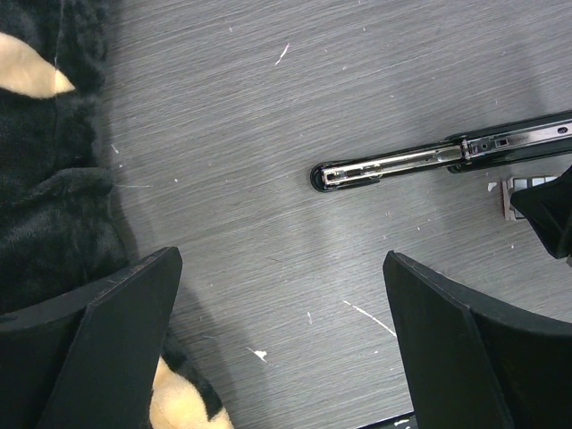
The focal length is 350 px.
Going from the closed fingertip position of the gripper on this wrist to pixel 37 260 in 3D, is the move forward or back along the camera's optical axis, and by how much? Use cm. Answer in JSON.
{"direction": "forward", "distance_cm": 8.7}

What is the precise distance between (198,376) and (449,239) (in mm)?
260

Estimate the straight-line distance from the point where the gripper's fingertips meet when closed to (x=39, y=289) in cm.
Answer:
18.6

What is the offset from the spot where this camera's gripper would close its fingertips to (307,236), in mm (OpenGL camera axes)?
(22, -3, -192)

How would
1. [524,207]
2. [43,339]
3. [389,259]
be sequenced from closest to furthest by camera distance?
[43,339], [389,259], [524,207]

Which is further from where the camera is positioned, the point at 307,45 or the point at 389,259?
the point at 307,45

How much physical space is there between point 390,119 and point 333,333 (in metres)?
0.216

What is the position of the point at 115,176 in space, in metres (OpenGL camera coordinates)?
(-0.166, 0.038, -0.340)

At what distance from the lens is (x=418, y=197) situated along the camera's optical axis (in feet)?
1.119

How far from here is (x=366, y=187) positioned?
0.341 m

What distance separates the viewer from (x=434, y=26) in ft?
1.111

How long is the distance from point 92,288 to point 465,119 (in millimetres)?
353

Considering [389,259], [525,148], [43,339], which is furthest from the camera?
[525,148]

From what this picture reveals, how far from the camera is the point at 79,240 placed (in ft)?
0.888

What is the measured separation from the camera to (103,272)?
11.12 inches

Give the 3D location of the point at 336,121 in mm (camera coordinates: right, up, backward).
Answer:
(49, 91, -340)

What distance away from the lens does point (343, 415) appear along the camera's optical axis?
0.344m

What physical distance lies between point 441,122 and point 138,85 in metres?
0.297

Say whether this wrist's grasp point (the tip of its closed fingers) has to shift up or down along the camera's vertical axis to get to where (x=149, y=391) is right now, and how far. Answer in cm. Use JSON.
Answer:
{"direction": "down", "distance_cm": 4.3}

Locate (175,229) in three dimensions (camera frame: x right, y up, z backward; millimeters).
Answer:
(-108, -13, -341)

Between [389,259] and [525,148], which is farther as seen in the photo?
[525,148]

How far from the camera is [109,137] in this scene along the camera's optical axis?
0.340 m

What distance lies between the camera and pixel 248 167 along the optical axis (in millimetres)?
340

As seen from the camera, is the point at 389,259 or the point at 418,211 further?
the point at 418,211

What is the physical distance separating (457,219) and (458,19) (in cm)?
19.6

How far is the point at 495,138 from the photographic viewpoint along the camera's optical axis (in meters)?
0.314
